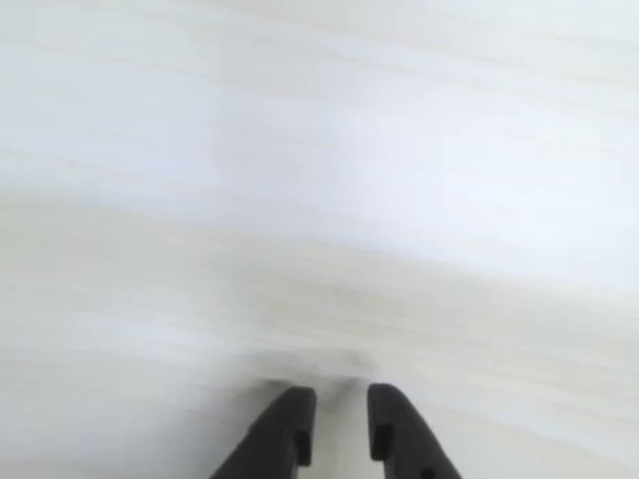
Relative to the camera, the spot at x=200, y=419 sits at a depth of 12 centimetres.
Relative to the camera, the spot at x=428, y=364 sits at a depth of 13 centimetres.
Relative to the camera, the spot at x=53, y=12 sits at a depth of 12 centimetres.
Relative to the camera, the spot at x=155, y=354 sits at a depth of 12 centimetres.
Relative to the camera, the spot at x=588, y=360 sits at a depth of 14 centimetres.
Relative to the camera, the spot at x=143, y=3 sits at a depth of 13 centimetres.
